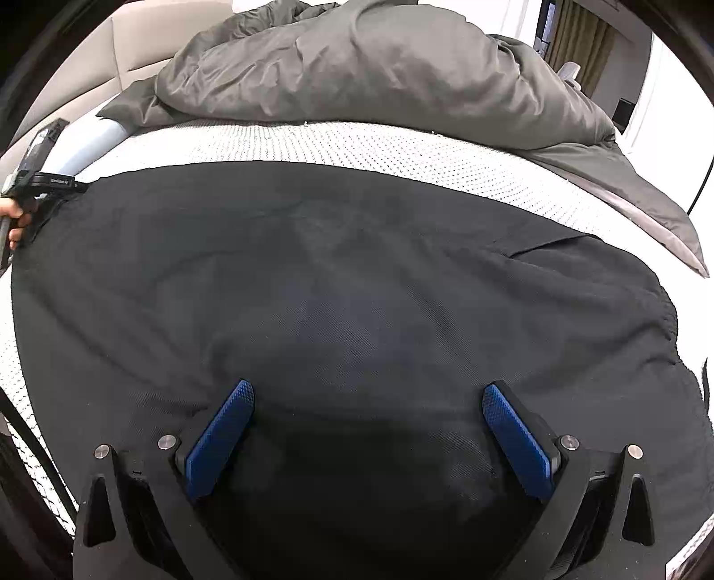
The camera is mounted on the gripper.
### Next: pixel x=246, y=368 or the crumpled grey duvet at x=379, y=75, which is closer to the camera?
Pixel x=246, y=368.

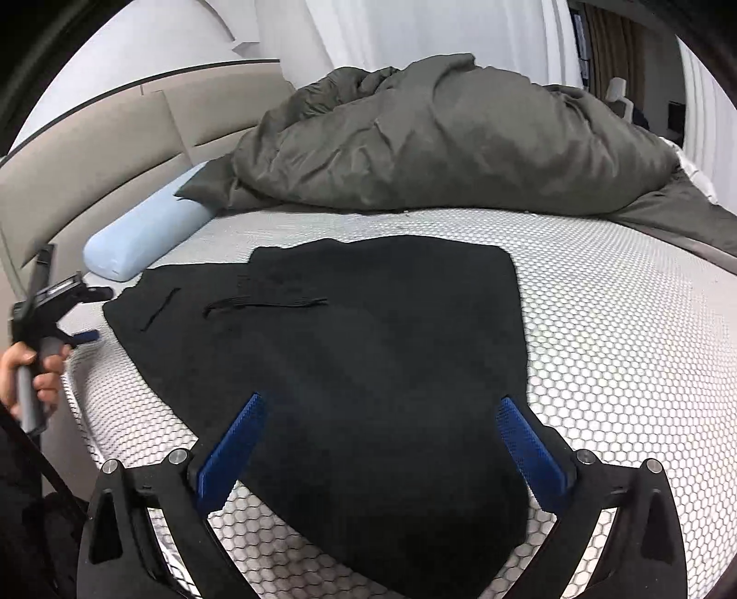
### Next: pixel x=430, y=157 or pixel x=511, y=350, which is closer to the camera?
Pixel x=511, y=350.

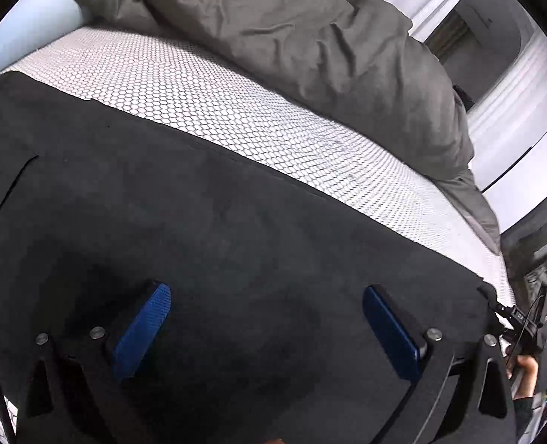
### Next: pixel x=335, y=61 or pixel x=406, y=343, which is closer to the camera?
Pixel x=406, y=343.

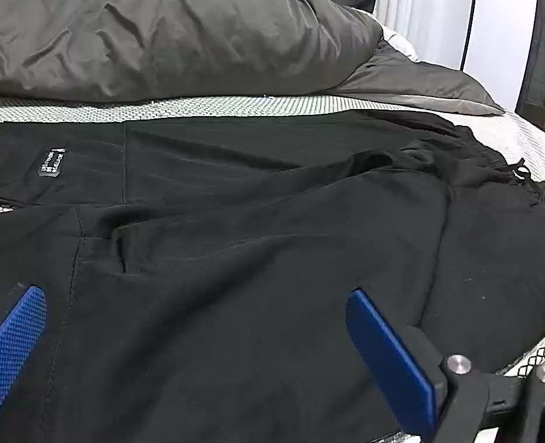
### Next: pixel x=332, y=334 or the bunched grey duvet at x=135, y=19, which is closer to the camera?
Pixel x=332, y=334.

